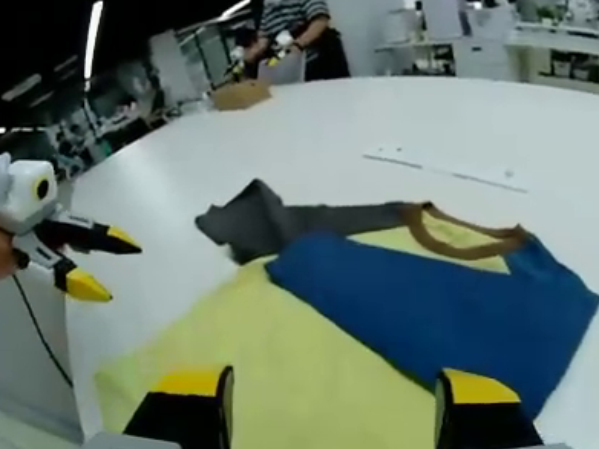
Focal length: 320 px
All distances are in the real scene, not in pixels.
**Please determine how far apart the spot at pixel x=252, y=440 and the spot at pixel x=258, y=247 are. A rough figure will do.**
About 10 in.

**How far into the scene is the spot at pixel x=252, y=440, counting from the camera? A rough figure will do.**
About 8 in.

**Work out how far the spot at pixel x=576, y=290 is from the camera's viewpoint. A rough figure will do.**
About 8 in.

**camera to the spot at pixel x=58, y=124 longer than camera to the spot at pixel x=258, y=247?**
Yes.

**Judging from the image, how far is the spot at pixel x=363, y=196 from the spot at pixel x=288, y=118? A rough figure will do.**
About 22 in.

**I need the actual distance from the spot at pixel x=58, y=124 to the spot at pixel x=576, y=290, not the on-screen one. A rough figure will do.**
About 235 in.

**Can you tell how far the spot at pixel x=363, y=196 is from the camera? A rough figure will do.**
About 17 in.

